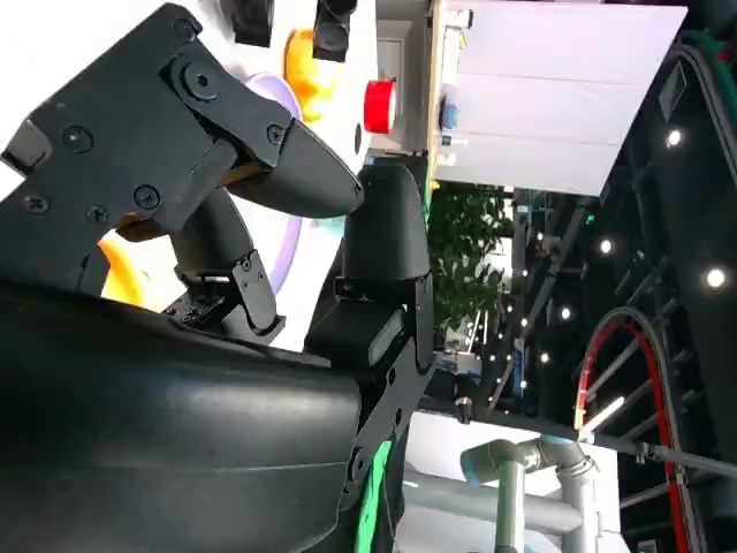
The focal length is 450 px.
What depth would a depth sensor at the camera report for the surface at (546, 151)?
Answer:
It's roughly 2.39 m from the lens.
Quick one: depth of the surface at (688, 509)?
Answer:
2.79 m from the camera.
Could you estimate how far the surface at (623, 73) is from the camera?
Answer:
Somewhere near 2.05 m.
Give the range difference of the surface at (504, 158) relative to the surface at (419, 168).
Answer:
About 1.24 m further away.
Next, the distance between the surface at (419, 168) and the surface at (504, 158).
Answer:
They're about 1.43 m apart.
